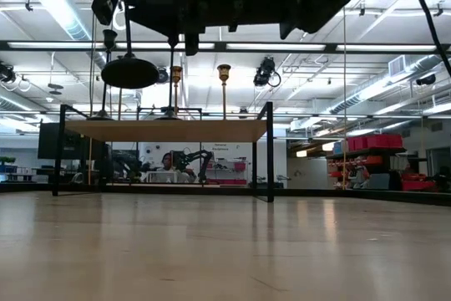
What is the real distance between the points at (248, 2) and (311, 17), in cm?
9.1
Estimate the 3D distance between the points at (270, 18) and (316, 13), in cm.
5.8
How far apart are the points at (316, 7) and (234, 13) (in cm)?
10.2
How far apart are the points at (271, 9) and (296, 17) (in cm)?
3.1
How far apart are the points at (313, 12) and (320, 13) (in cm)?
0.8
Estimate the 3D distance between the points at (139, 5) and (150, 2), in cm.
1.9
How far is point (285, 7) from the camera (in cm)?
32.9
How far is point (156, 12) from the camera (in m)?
0.367
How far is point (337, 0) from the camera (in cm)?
32.3
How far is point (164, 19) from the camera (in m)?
0.367
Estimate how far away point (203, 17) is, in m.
0.334
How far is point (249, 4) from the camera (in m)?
0.325
